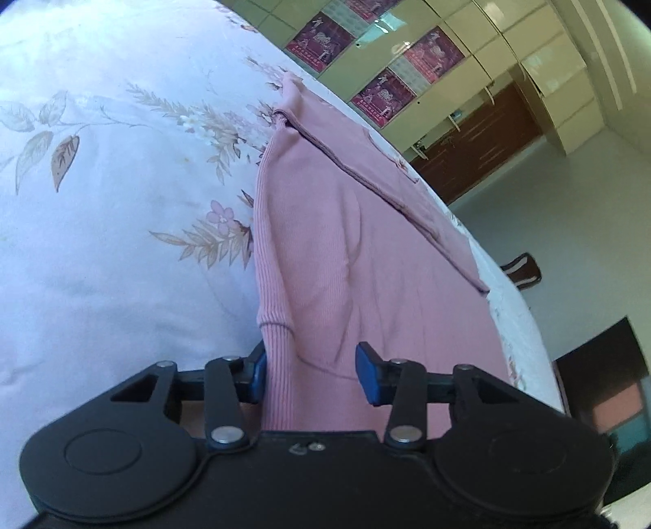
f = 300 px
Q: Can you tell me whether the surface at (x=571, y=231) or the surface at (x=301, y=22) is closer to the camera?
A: the surface at (x=301, y=22)
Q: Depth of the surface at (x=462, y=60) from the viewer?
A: 6.2 feet
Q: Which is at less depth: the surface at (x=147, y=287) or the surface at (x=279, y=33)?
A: the surface at (x=147, y=287)
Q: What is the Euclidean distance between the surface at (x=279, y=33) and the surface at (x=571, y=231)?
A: 10.2 feet
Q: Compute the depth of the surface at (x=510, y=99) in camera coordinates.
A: 7.8 feet
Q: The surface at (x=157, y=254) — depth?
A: 0.5 feet
